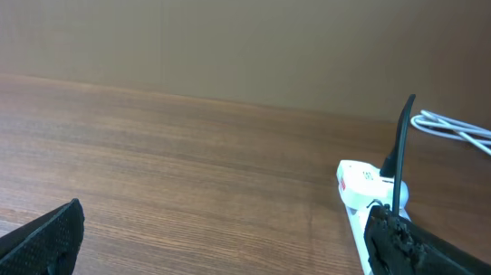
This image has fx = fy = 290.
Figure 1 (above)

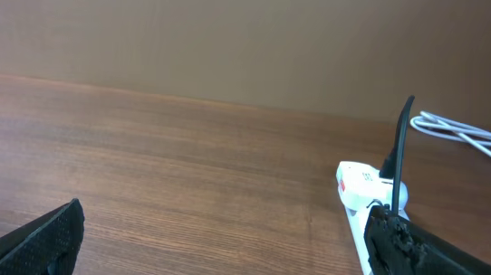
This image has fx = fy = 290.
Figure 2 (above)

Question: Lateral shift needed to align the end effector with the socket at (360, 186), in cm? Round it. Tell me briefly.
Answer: Should be 15cm right.

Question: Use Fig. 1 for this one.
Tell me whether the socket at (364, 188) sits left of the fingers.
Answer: no

